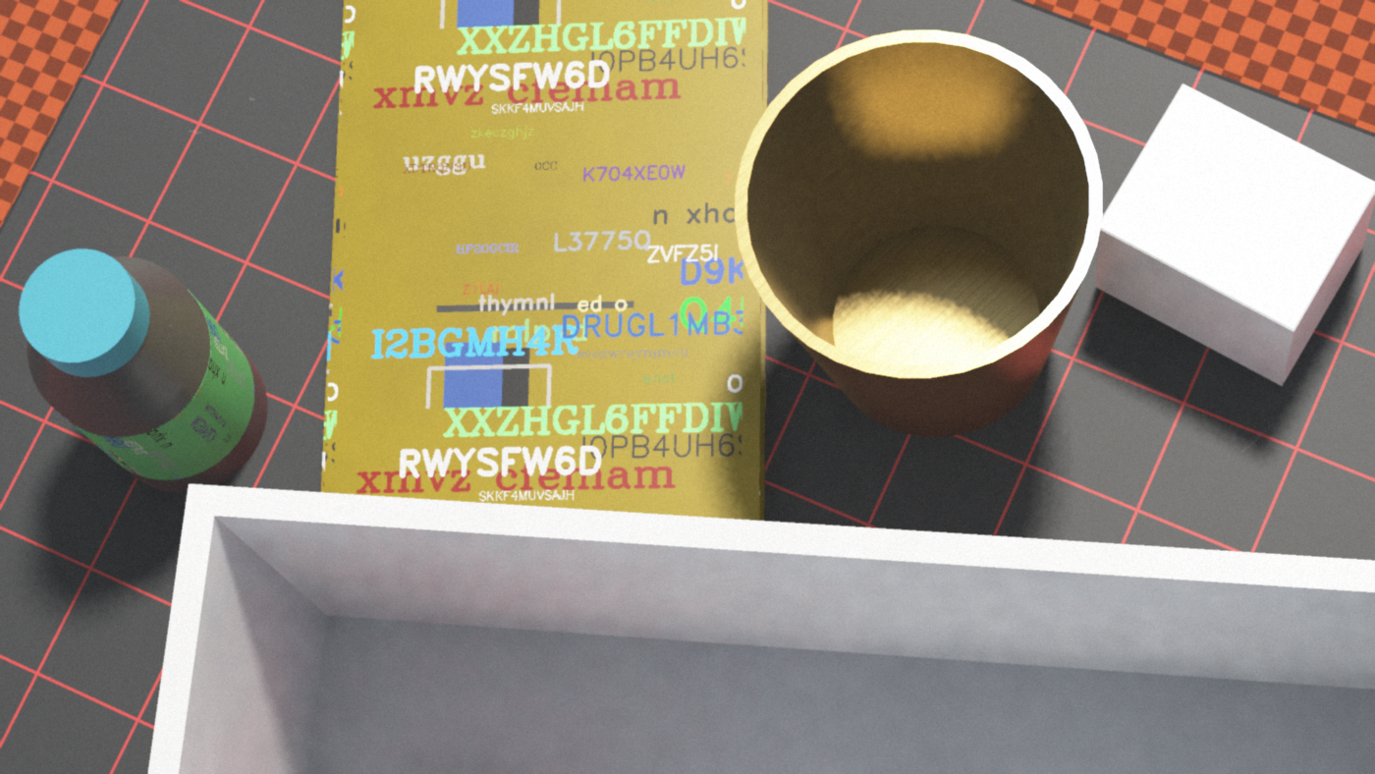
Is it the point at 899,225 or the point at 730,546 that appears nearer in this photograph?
the point at 730,546

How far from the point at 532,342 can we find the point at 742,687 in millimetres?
111

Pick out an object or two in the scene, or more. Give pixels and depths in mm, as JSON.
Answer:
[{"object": "block", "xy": [1233, 234], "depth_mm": 808}, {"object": "cup", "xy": [921, 224], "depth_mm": 868}]

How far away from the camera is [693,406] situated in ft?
2.792

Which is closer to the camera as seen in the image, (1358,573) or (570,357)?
(1358,573)

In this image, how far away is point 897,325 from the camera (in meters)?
0.862

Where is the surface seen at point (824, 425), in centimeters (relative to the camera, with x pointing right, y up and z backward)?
(3.8, -1.1, -86.1)

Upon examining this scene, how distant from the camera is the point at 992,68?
778mm

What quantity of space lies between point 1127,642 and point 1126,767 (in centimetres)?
4.7

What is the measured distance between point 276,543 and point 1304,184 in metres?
0.278

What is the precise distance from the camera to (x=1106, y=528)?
0.843 meters

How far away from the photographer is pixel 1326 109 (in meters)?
1.731

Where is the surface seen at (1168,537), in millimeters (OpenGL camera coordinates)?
(129, -40, -840)

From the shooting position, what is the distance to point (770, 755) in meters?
0.834

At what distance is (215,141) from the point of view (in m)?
0.906

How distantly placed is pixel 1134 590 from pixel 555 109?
0.787 feet

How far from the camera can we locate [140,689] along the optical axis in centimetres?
86.4

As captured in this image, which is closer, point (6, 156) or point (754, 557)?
point (754, 557)
